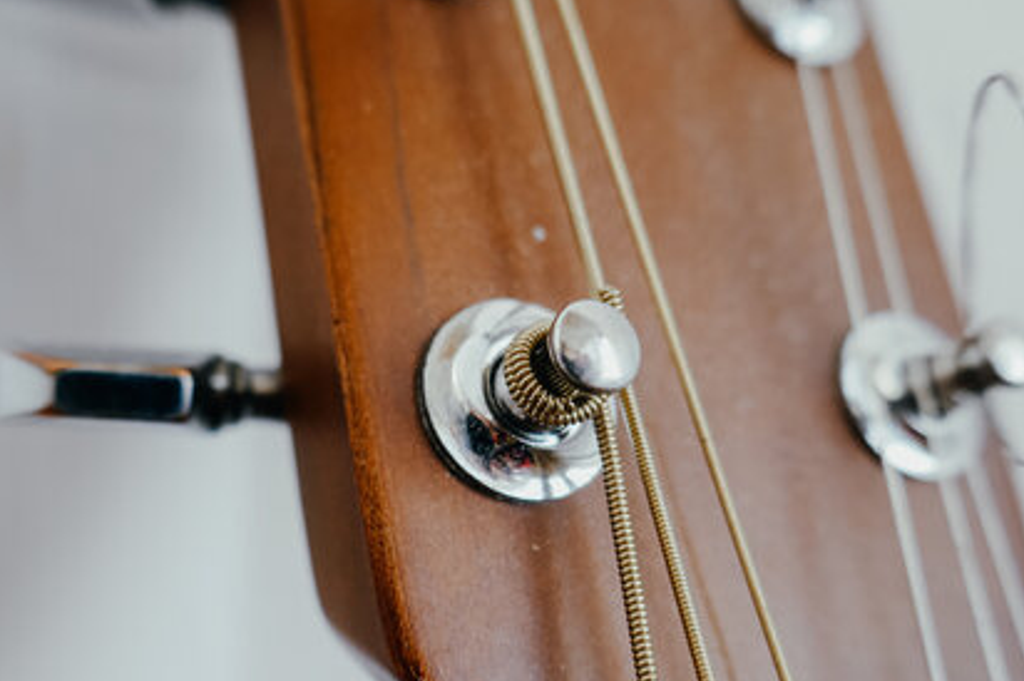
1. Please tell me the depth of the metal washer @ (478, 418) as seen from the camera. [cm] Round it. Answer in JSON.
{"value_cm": 10}
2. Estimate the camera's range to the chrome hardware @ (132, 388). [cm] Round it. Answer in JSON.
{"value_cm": 10}
